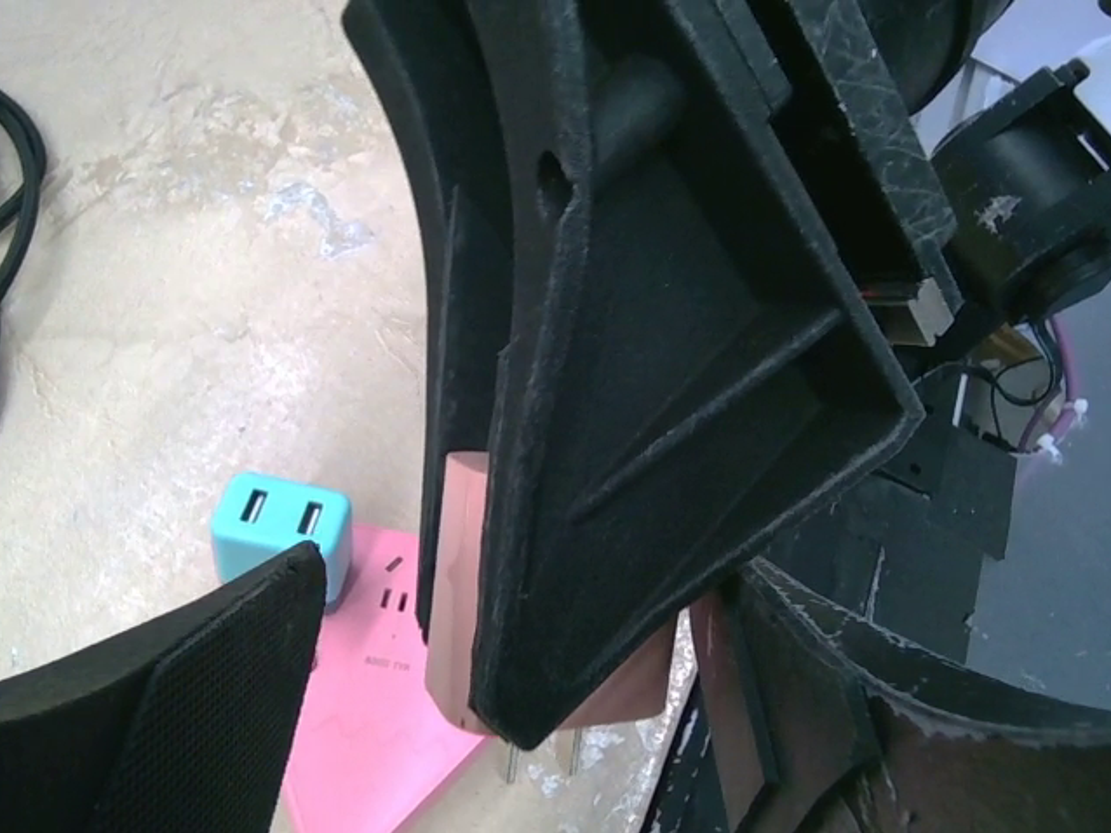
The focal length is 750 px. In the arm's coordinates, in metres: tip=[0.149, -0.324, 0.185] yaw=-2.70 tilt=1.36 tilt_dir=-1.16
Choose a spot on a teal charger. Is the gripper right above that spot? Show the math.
Teal charger: at (276, 513)
Going straight down, the gripper lands at: (516, 547)
Offset right in the image ≈ -0.066 m
Offset up in the image ≈ 0.041 m
Image right, in the arm's axes = (cos(yaw), sin(yaw)) = (cos(-2.70), sin(-2.70)) = (-0.904, -0.427)
Image up, in the arm's axes = (-sin(yaw), cos(yaw)) = (0.427, -0.904)
Move = offset right × image right + offset up × image up = -0.066 × (-0.904, -0.427) + 0.041 × (0.427, -0.904) = (0.077, -0.009) m
Goal = tip + move = (0.149, -0.324) + (0.077, -0.009) = (0.226, -0.333) m
Length of the move = √(0.077² + (-0.009)²) = 0.078 m
Lined up (within 0.02 m)? 0.078 ≥ 0.02, so no
